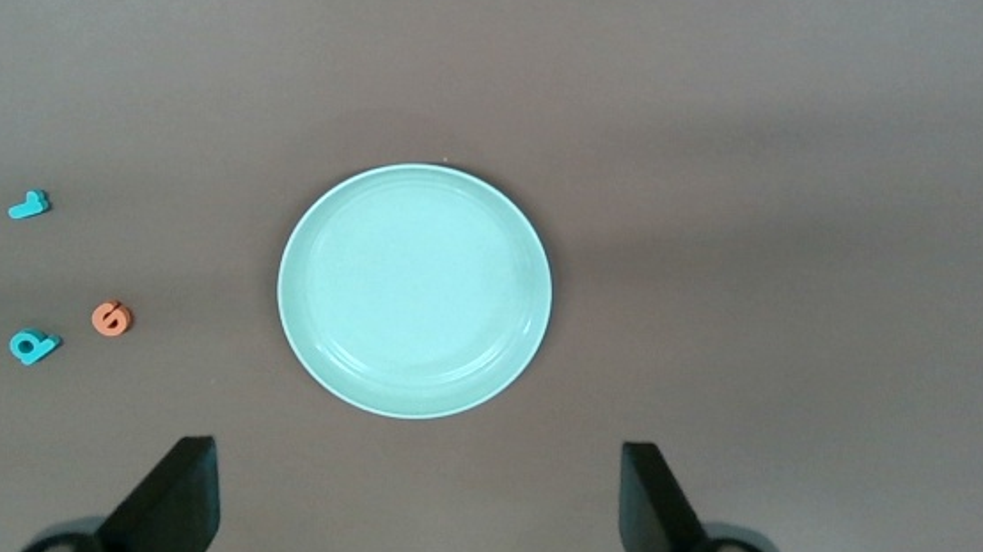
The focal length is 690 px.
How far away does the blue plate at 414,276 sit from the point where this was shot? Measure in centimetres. 50.7 centimetres from the camera.
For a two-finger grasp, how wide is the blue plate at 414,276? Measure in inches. roughly 7.5 inches
